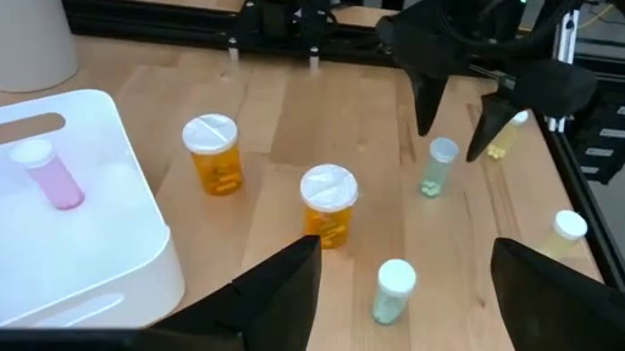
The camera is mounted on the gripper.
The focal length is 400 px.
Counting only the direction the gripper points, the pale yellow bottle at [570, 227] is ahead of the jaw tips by 20.0 cm.
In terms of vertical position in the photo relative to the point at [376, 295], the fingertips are further up.
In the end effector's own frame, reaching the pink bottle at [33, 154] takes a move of 27.4 cm to the left, 2.3 cm down and 19.7 cm forward.
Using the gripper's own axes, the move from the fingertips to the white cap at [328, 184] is 4.5 cm to the left, 4.9 cm down and 20.2 cm forward.
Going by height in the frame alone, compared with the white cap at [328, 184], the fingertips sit lower.
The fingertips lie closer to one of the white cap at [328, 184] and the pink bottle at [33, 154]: the white cap.
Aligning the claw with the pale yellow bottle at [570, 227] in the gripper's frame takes 15.4 cm to the right and 8.6 cm down.
